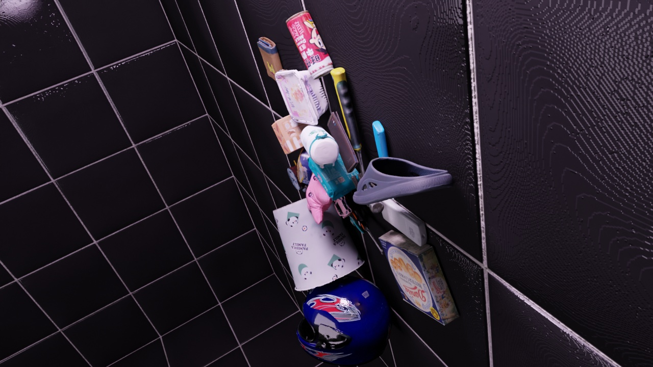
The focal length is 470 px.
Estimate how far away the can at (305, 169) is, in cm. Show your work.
Edge pixels: (301, 152), (307, 184)
Actual size across the line of sight ≈ 9.6 cm
Size in pixels = √((307 − 301)² + (184 − 152)²) = 33 px
Depth = focal length × actual size / size in pixels = 470 × 9.6 / 33 = 136.7 cm
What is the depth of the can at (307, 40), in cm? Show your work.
Edge pixels: (296, 13), (324, 75)
Actual size across the line of sight ≈ 14.4 cm
Size in pixels = √((324 − 296)² + (75 − 13)²) = 68 px
Depth = focal length × actual size / size in pixels = 470 × 14.4 / 68 = 99.5 cm
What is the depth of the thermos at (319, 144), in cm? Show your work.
Edge pixels: (302, 130), (336, 160)
Actual size across the line of sight ≈ 10.3 cm
Size in pixels = √((336 − 302)² + (160 − 130)²) = 45 px
Depth = focal length × actual size / size in pixels = 470 × 10.3 / 45 = 107.6 cm
